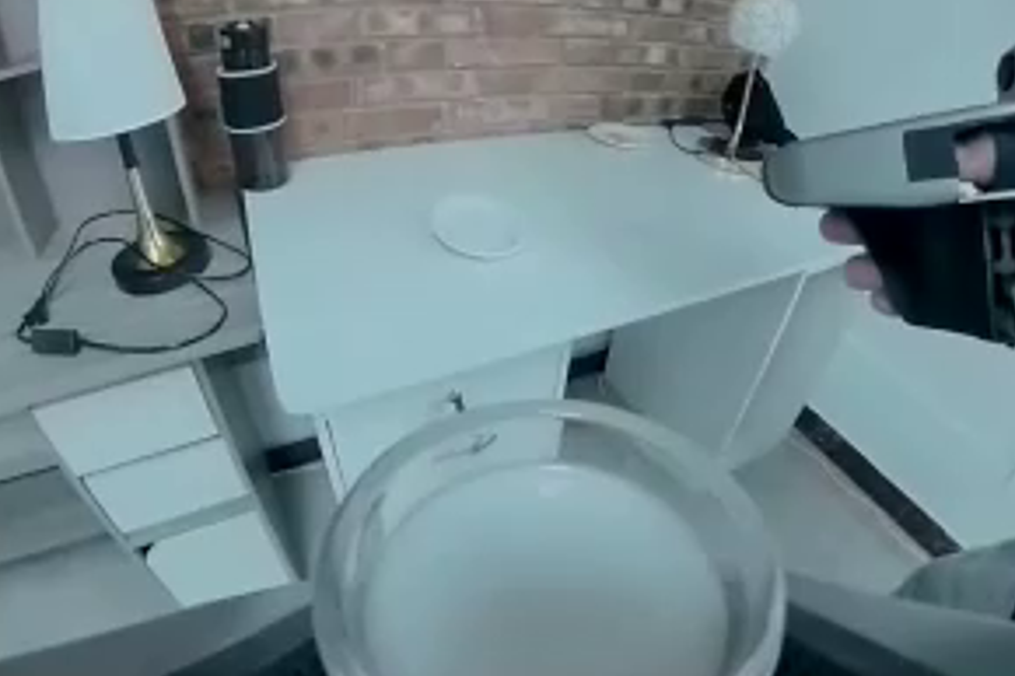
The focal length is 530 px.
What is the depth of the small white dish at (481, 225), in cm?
72.2
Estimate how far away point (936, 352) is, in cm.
106.0
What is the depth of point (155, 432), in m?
0.561
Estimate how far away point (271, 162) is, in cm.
74.7
